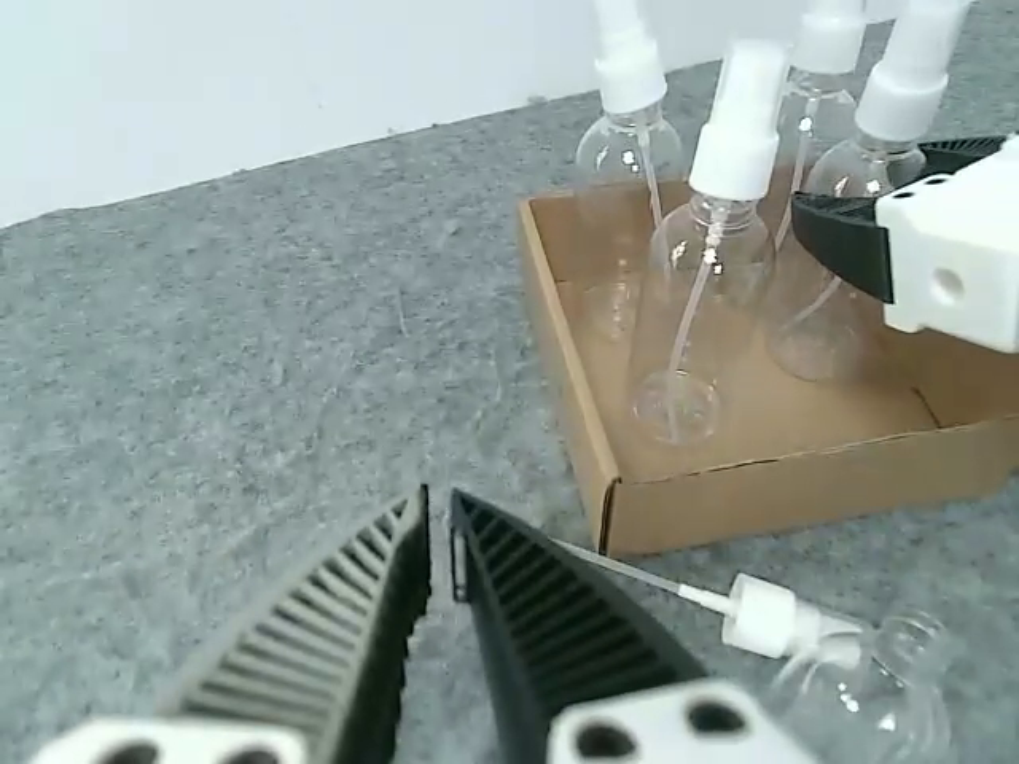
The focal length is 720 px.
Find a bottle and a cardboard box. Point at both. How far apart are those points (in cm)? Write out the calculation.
Bottle: pixel (712, 250), depth ≈ 20.2 cm
Cardboard box: pixel (952, 430), depth ≈ 20.4 cm
Offset in the image plane ≈ 8.5 cm
Depth offset = 20.4 − 20.2 = 0.2 cm
Straight-line distance = √(offset in the image plane² + depth offset²) = √(8.5² + 0.2²) = 8.5 cm
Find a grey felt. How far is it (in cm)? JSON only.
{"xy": [245, 357], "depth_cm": 29.4}
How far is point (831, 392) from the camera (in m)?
0.269
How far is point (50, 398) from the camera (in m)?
0.287
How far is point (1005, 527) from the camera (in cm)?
22.9
